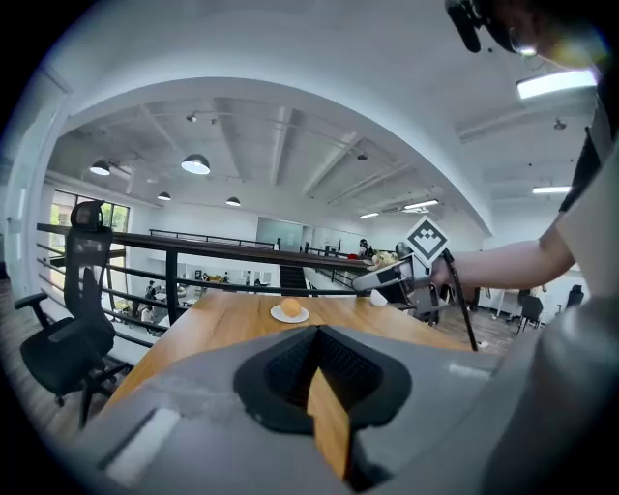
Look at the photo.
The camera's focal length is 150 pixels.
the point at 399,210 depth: 15 ft
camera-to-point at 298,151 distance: 12 ft
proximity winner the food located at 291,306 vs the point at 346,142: the food located at 291,306
